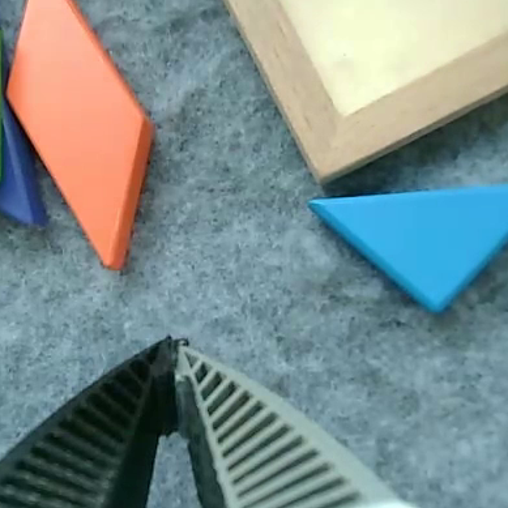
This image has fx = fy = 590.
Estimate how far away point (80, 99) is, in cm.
12.9
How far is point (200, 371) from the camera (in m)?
0.113
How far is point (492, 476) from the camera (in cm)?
11.7
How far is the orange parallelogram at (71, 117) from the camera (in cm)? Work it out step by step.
Actual size ≈ 2.5 cm
Endpoints: (30, 142), (127, 85)
Apparent size = √((127 − 30)² + (142 − 85)²) = 113 px
Distance = focal length × actual size ÷ apparent size = 590 × 2.5 ÷ 113 = 13.1 cm
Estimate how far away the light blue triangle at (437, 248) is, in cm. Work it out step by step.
Actual size ≈ 2.3 cm
Endpoints: (433, 190), (442, 309)
Apparent size = √((442 − 433)² + (309 − 190)²) = 119 px
Distance = focal length × actual size ÷ apparent size = 590 × 2.3 ÷ 119 = 11.4 cm
